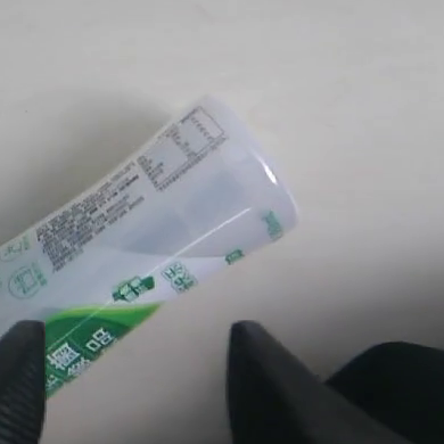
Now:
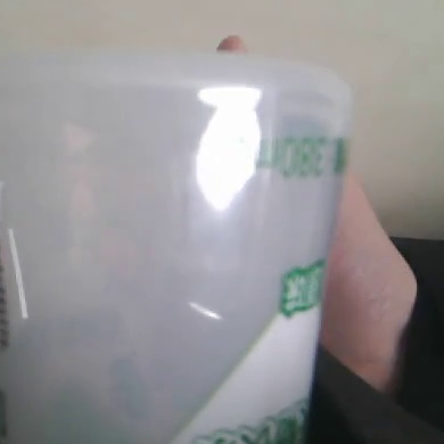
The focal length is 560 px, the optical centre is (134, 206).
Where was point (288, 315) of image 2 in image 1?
moved
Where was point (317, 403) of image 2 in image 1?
on the gripper
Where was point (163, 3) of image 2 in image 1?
out of view
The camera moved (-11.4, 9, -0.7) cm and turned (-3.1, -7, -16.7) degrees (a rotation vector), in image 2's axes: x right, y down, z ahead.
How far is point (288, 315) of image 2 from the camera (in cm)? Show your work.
Same point in image 1: it moved, so can't triangulate
Depth: about 7.6 cm
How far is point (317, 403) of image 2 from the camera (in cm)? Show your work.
Same point in image 1: it moves with the camera, so can't triangulate
Depth: about 9.0 cm
